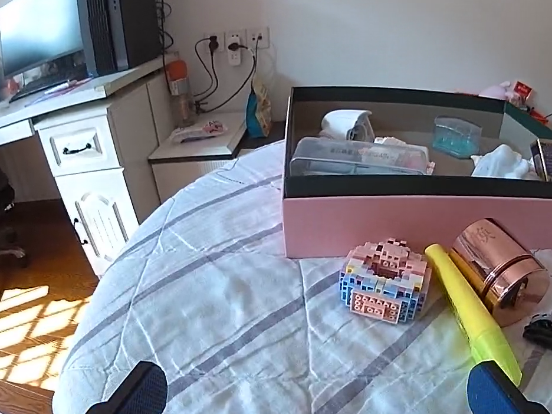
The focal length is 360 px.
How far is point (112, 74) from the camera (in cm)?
93.4
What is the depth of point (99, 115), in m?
0.819
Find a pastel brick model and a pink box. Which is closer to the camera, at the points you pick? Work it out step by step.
Pastel brick model: pixel (385, 279), depth ≈ 19.4 cm
Pink box: pixel (329, 215), depth ≈ 22.5 cm
Compare the depths: 19.4 < 22.5
Closer to the camera: pastel brick model
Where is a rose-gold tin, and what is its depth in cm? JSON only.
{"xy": [510, 282], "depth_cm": 17.2}
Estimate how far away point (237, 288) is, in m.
0.215
